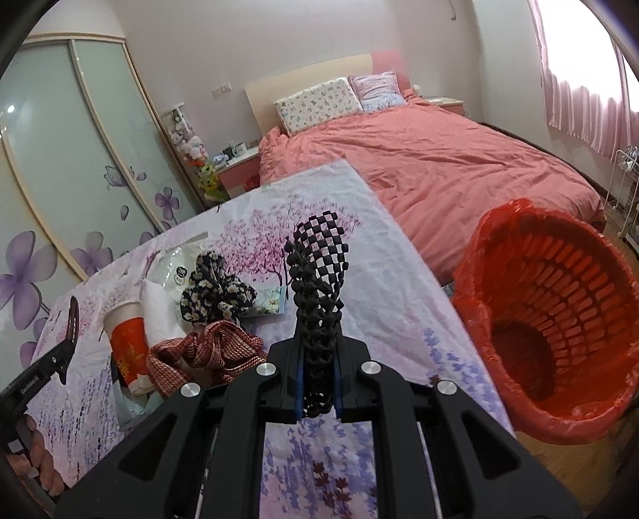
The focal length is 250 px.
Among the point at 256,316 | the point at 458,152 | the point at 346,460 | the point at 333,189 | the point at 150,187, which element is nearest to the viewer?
the point at 346,460

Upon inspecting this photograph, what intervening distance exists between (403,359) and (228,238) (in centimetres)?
30.7

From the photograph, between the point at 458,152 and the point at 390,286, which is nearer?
the point at 390,286

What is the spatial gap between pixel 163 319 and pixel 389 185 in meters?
0.83

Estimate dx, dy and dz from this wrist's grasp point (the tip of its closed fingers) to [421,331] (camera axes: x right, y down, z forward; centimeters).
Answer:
(7.8, 1.9, 4.4)

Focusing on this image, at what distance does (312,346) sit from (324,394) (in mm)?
23

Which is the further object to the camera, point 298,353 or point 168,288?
point 168,288

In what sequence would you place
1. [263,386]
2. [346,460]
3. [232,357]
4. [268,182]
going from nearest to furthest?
[263,386]
[346,460]
[232,357]
[268,182]

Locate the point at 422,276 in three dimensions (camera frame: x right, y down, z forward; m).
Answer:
(0.093, 0.015, 0.209)

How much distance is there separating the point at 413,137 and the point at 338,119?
2.713 feet

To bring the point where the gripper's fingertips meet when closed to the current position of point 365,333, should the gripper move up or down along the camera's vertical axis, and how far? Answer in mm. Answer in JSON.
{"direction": "down", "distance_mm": 23}

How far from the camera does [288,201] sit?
39.4 cm

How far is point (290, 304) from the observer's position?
0.24 m

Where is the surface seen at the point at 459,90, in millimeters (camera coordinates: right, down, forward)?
(1573, -1909, 1943)

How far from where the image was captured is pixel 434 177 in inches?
31.65

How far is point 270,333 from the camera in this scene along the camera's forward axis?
0.22m

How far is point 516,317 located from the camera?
313 mm

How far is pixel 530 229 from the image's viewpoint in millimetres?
233

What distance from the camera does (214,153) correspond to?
2.05m

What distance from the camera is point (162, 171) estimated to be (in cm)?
170.7

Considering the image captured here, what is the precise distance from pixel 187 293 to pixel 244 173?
191.1 centimetres

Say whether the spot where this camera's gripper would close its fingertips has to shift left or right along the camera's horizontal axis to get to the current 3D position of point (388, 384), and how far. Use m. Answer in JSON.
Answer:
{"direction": "right", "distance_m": 0.020}

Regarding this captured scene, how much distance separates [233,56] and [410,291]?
7.804ft

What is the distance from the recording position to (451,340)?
159mm

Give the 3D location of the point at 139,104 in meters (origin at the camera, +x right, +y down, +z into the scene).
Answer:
(-1.586, -1.367, 1.396)

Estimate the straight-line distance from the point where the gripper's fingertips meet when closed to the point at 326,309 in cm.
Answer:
4.5

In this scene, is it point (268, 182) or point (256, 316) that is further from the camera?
point (268, 182)
